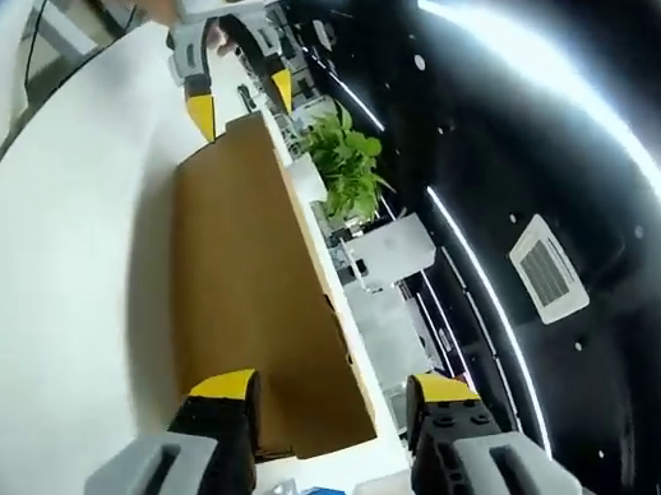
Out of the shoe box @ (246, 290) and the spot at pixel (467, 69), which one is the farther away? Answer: the spot at pixel (467, 69)
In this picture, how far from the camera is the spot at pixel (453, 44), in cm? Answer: ~188.0cm
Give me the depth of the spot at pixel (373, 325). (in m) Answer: ~1.203m
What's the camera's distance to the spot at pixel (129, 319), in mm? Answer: ~123mm
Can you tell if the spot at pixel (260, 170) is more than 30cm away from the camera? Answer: no
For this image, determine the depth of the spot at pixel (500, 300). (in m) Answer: ~3.265m
